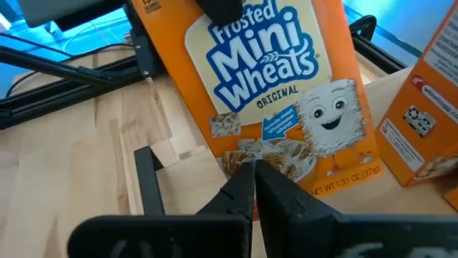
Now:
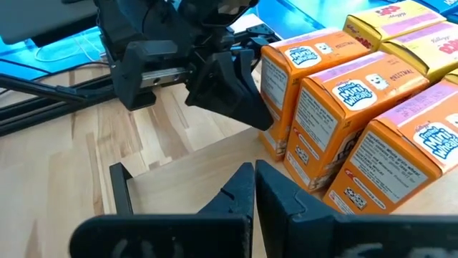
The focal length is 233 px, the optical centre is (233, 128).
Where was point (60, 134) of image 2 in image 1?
[82, 120]
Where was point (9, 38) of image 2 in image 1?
[31, 20]
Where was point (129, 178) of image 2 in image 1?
[159, 168]
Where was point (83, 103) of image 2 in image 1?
[107, 86]
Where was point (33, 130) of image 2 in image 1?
[56, 116]
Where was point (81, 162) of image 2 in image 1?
[105, 150]
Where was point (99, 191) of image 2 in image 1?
[123, 184]
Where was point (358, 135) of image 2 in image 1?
out of view
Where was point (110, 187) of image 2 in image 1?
[136, 180]
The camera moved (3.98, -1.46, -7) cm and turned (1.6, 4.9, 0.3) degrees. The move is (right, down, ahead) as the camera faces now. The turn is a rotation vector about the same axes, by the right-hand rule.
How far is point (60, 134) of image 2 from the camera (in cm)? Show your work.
Same point in image 1: (82, 120)
Lens distortion: small
Corrected for the turn = (82, 120) rotated by (-1.6, -4.9, -0.3) degrees = (52, 127)
Disparity in x = 52 - 60 = -8 px, too small to triangulate
Estimated depth ≈ 49.2 cm
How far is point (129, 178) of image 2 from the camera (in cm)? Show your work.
Same point in image 1: (159, 168)
Lens distortion: small
Corrected for the turn = (159, 168) rotated by (-1.6, -4.9, -0.3) degrees = (136, 177)
Disparity in x = 136 - 129 = 7 px, too small to triangulate
Estimated depth ≈ 25.8 cm
